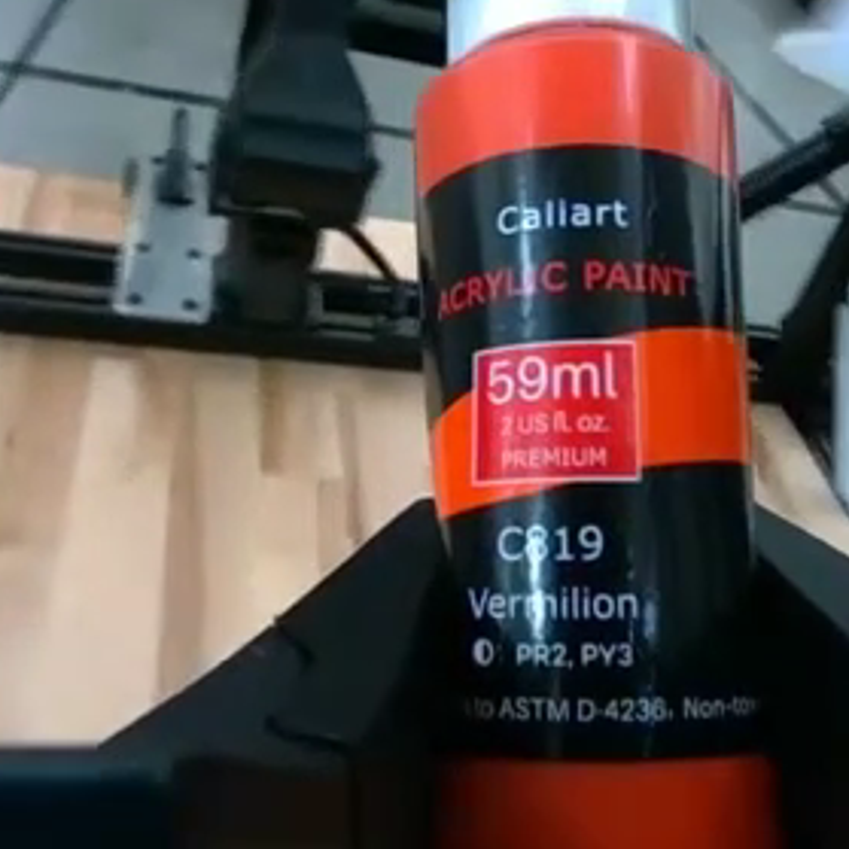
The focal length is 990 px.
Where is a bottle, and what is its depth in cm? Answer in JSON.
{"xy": [607, 777], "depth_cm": 7.6}
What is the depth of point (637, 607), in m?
0.08
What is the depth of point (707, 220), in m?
0.09
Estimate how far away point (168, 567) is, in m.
0.44
